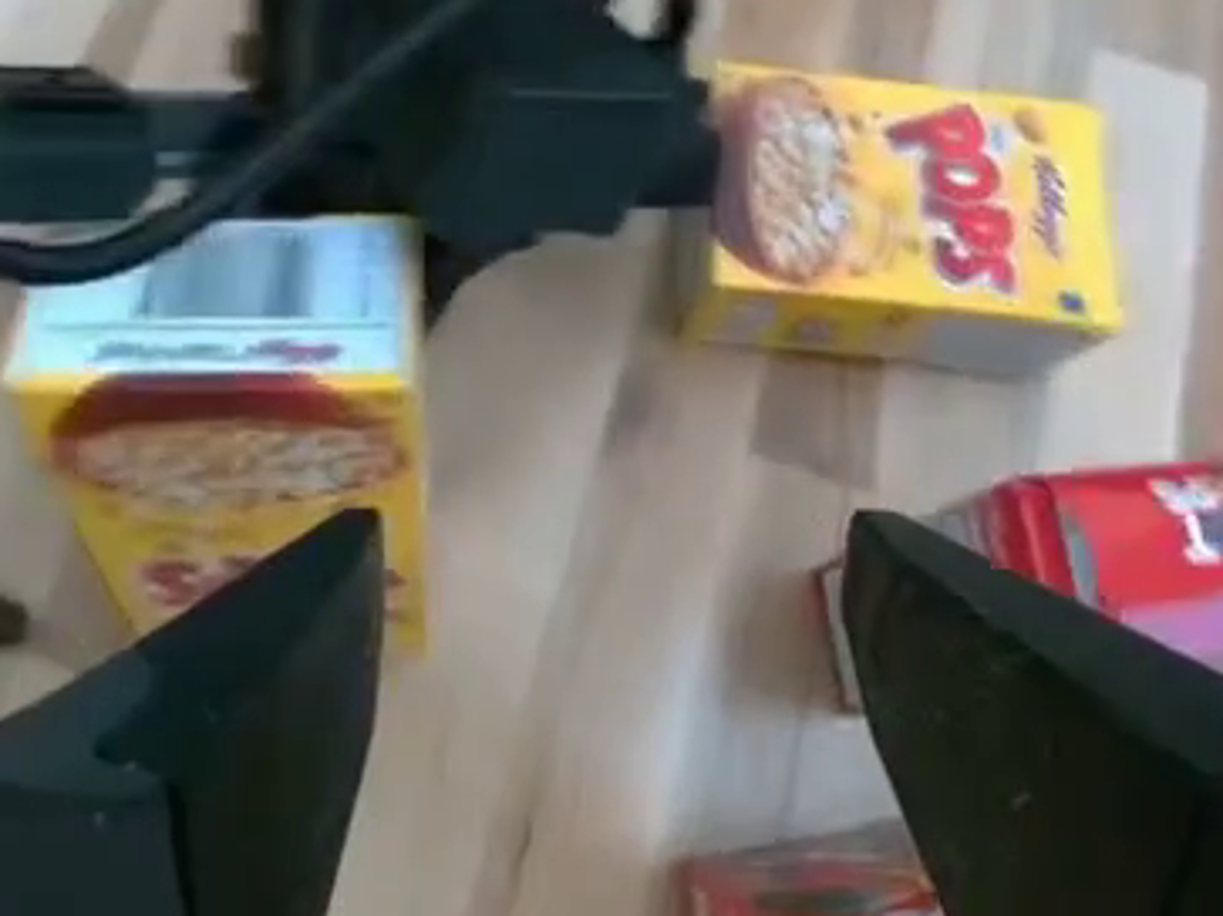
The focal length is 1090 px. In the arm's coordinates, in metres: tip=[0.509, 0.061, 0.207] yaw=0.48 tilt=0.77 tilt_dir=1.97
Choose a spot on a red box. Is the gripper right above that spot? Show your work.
Red box: at (1197, 553)
Where the gripper would land: (498, 734)
Gap right in the image ≈ 0.117 m
Gap up in the image ≈ 0.020 m
Image right, in the arm's axes = (cos(yaw), sin(yaw)) = (cos(0.48), sin(0.48)) = (0.887, 0.462)
Image up, in the arm's axes = (-sin(yaw), cos(yaw)) = (-0.462, 0.887)
Move = gap right × image right + gap up × image up = 0.117 × (0.887, 0.462) + 0.020 × (-0.462, 0.887) = (0.095, 0.072) m
Target = tip + move = (0.509, 0.061) + (0.095, 0.072) = (0.604, 0.133) m
Distance to move = √(0.095² + 0.072²) = 0.119 m
Lined up (within 0.02 m)? 0.119 ≥ 0.02, so no
